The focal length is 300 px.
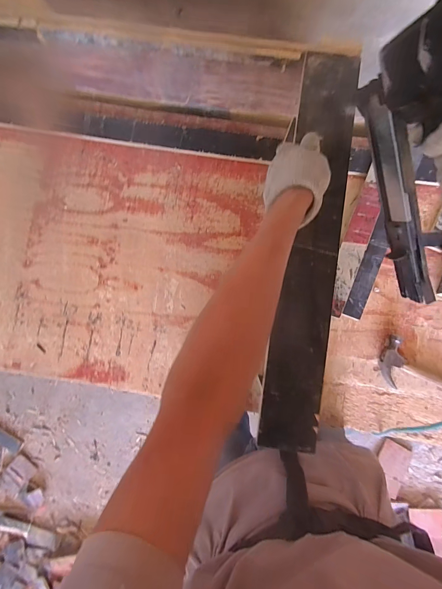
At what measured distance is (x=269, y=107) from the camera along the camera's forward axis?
22.44 inches

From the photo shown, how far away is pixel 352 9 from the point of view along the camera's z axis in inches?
21.82

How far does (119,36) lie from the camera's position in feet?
1.457

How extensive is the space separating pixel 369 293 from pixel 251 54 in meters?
0.607

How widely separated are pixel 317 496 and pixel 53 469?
142.8 centimetres

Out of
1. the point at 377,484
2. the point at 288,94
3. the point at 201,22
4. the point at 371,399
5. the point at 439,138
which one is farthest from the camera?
the point at 371,399

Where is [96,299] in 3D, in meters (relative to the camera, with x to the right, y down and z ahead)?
(-0.342, 0.015, 0.818)

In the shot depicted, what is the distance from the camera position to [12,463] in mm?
1375

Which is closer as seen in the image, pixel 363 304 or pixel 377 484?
pixel 377 484

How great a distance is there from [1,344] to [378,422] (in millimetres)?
1029

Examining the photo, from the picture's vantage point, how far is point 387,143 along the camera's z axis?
1.192 ft

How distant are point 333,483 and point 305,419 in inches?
4.75

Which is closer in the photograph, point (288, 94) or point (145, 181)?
point (288, 94)

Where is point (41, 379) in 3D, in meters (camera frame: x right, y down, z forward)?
(-0.844, 0.402, 1.401)

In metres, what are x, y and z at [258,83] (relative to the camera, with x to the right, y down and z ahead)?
(0.064, -0.362, 0.512)

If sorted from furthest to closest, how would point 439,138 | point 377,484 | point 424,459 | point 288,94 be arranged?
point 424,459
point 288,94
point 377,484
point 439,138

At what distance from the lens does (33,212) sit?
83.5 cm

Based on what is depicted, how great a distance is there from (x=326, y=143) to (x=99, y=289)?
0.658 m

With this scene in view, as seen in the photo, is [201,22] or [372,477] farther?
[201,22]

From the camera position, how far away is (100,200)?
832 millimetres

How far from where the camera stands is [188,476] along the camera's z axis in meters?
0.228

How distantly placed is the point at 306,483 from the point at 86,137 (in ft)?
3.187

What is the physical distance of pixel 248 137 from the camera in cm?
83.6
